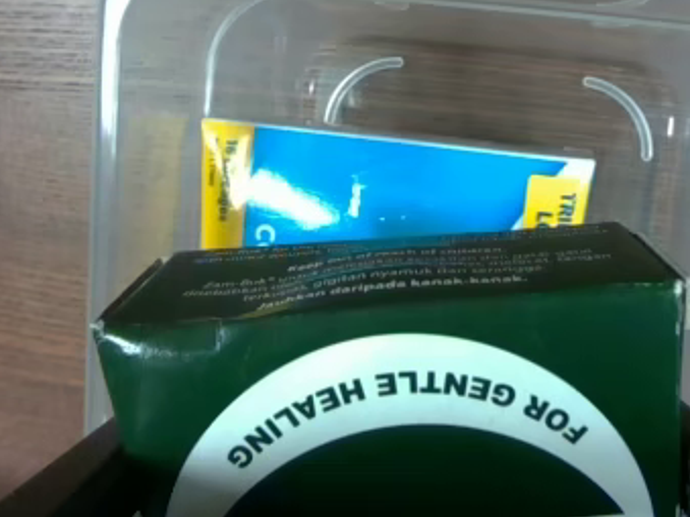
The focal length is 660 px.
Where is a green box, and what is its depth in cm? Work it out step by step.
Position in the image: (385, 389)
Edge pixels: (111, 389), (679, 380)
Apparent span = √((679 - 111)² + (389 - 380)²) = 568 px
Actual span ≈ 6.1 cm
Depth = focal length × actual span / apparent span = 660 × 6.1 / 568 = 7.1 cm
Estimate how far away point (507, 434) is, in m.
0.071
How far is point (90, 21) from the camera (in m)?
0.215
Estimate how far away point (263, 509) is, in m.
0.073
